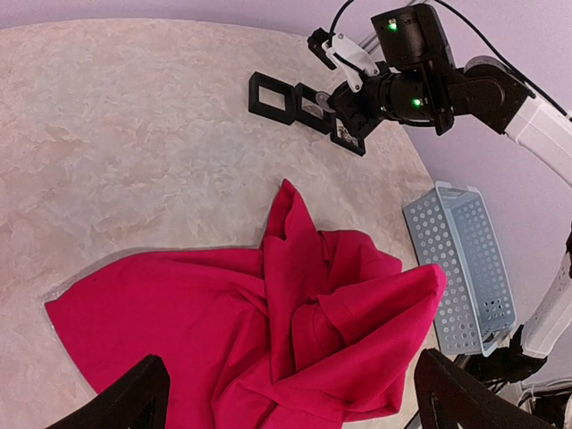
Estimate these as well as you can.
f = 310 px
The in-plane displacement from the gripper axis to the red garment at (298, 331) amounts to 1.2cm right and 13.0cm down.
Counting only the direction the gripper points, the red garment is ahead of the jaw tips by 14.4cm.
